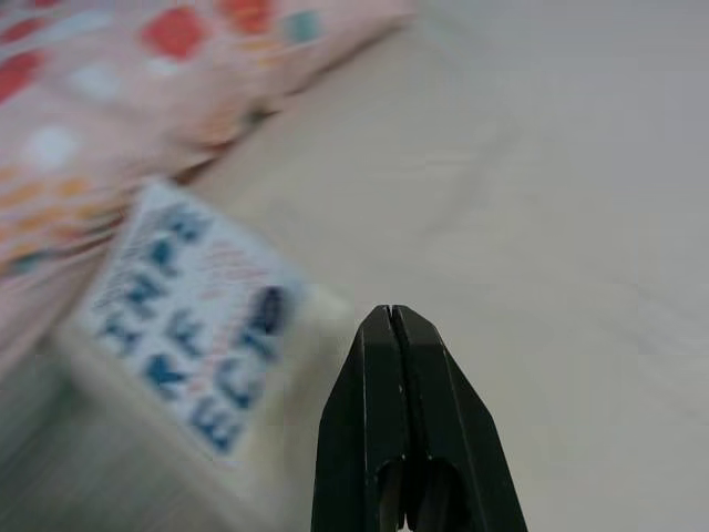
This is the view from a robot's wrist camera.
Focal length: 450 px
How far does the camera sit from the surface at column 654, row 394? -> Roughly 0.329 m.
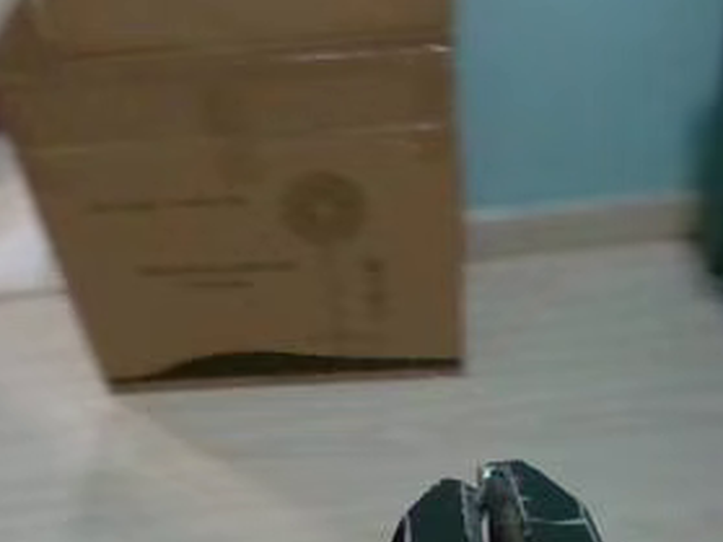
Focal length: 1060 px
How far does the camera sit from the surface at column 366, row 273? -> Roughly 1.085 m.
